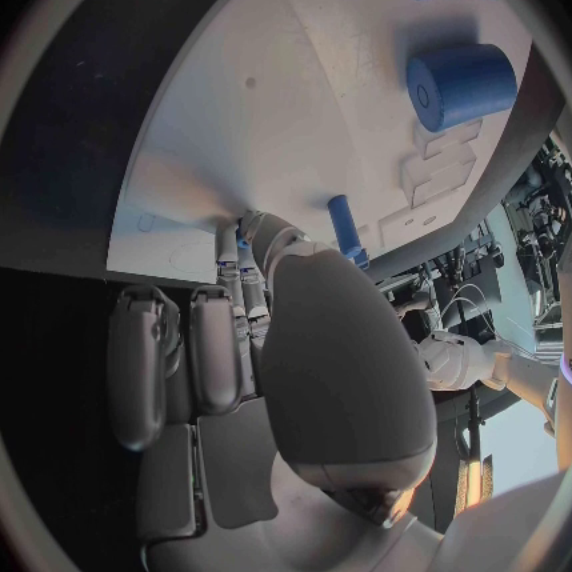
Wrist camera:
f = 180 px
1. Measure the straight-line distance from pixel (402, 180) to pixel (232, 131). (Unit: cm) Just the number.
15.2
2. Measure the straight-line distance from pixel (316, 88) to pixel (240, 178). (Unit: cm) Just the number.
6.1
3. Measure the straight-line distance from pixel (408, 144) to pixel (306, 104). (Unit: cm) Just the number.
8.8
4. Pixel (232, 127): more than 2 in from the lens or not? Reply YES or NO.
YES
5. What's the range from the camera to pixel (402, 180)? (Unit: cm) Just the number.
13.8
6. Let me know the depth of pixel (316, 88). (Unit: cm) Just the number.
6.5
